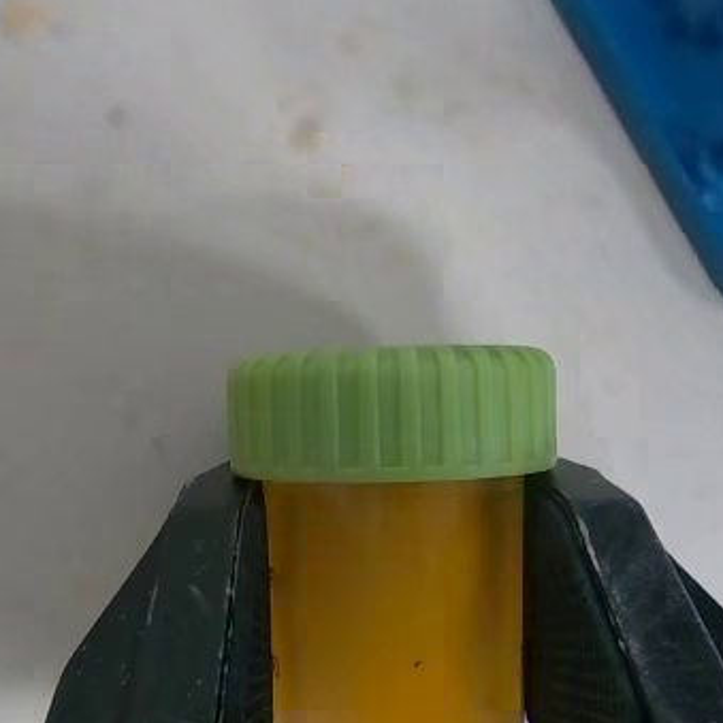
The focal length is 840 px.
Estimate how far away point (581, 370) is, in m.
0.114
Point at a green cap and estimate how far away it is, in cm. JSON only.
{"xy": [395, 410], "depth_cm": 7.9}
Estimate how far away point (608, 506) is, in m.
0.079
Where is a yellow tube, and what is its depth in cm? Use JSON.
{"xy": [395, 679], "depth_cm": 8.3}
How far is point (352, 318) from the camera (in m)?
0.108
